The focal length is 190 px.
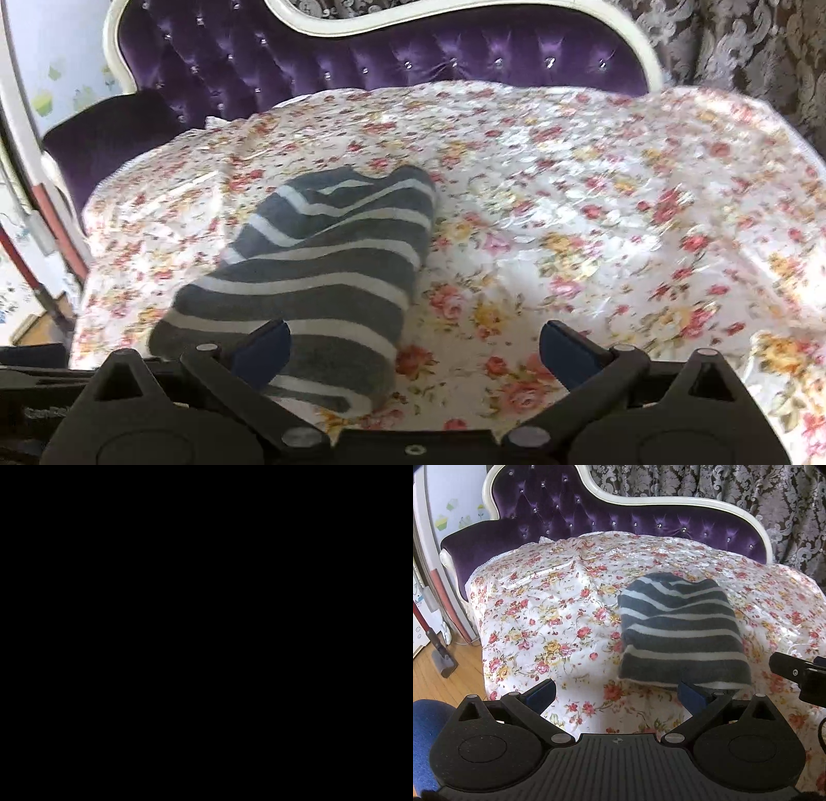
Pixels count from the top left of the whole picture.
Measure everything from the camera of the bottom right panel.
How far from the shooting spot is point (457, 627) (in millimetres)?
704

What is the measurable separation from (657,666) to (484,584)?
549 millimetres

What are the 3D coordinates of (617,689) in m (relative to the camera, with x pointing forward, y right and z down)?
(0.214, 0.001, 0.060)

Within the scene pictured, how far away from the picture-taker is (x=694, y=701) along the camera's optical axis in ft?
0.36

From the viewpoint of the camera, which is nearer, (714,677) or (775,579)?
(714,677)

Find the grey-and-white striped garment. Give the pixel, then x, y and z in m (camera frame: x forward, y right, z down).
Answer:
(681, 633), at (0.220, 0.077, -0.005)

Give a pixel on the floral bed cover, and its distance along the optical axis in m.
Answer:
(537, 620), 0.333 m

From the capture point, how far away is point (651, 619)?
239mm

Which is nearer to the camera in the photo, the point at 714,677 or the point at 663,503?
the point at 714,677

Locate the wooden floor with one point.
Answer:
(444, 685)

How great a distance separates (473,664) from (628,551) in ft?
2.66

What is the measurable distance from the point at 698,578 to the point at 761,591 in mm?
181

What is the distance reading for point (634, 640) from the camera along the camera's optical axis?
8.06 inches

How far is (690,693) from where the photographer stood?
0.378ft

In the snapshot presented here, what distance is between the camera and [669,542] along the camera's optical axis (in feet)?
2.01

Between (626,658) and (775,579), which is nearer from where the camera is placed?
(626,658)

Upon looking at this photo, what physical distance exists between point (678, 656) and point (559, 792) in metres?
0.18

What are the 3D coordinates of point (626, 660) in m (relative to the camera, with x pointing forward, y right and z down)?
(0.184, 0.009, 0.022)

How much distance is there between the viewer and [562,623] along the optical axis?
327mm

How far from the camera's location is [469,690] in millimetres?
602
